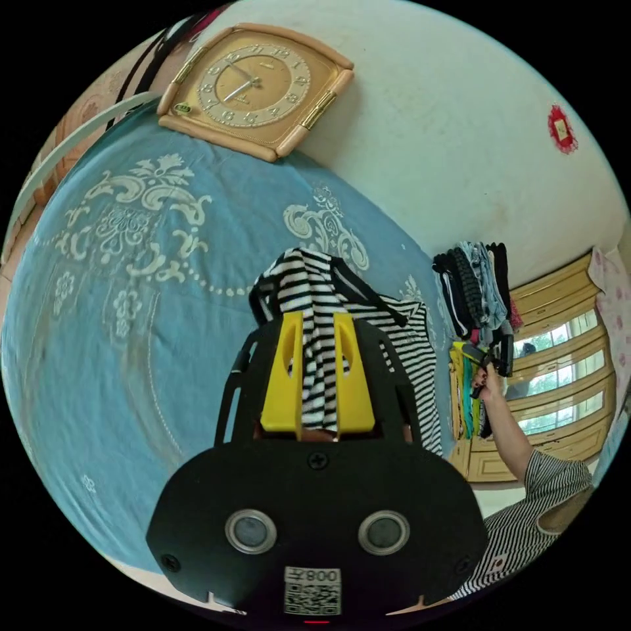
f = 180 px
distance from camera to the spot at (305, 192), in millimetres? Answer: 425 millimetres or so.
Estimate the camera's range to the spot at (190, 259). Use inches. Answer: I'd say 8.7 inches.
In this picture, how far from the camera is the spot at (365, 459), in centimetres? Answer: About 4.7 centimetres.
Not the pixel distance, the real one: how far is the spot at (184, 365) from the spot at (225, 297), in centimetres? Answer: roughly 10.9 centimetres
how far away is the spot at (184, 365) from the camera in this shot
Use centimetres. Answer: Maybe 18.7 centimetres.
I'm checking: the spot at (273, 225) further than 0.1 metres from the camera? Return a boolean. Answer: True
